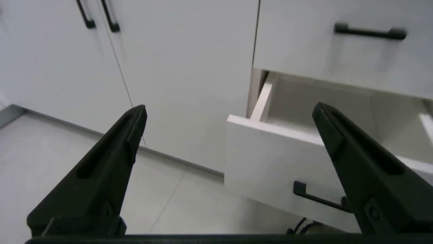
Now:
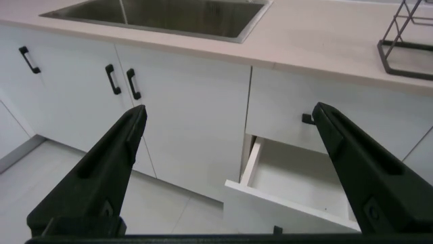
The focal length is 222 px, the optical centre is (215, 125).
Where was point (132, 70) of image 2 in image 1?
out of view
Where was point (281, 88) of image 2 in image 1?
out of view
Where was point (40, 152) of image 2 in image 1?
[19, 125]
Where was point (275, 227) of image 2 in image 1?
[296, 183]
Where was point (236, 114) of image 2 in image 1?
[241, 38]
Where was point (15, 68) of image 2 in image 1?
out of view
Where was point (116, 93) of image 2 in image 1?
[89, 27]
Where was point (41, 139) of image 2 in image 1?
[19, 111]
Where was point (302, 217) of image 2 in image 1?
hidden
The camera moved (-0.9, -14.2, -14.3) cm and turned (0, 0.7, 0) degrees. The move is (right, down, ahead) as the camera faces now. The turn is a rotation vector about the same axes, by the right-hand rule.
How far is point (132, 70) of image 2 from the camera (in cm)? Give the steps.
In image 1: out of view, so can't triangulate
Depth by eye ≈ 60.3 cm
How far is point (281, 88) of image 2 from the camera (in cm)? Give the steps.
In image 1: out of view, so can't triangulate
Depth by eye ≈ 48.5 cm
